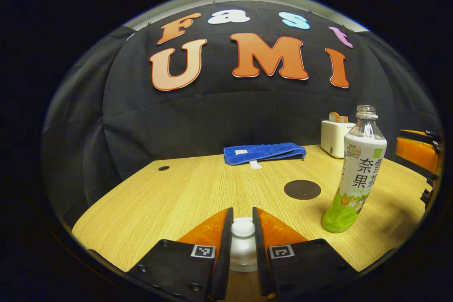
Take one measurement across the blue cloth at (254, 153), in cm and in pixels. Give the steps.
True size ~ 35.3 cm
Edge pixels: (224, 156), (305, 150)
Apparent size = sqrt((305 - 224)**2 + (156 - 150)**2) = 81 px
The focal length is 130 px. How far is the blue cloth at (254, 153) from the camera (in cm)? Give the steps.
Depth = focal length * true size / apparent size = 130 * 35.3 / 81 = 56.7 cm
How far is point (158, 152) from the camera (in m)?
0.633
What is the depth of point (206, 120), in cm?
59.5
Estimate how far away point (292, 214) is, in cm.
23.2
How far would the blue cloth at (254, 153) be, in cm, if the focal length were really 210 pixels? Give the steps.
Depth = focal length * true size / apparent size = 210 * 35.3 / 81 = 91.5 cm
